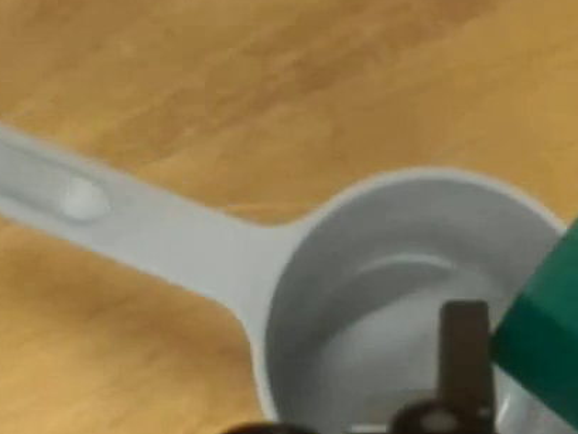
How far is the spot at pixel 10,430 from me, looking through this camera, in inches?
11.3in
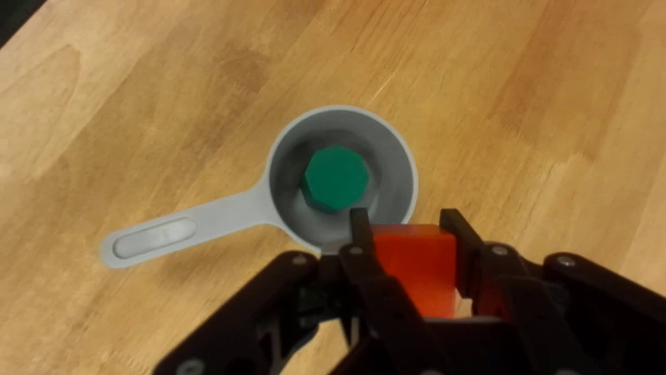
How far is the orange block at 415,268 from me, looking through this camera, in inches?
5.8in
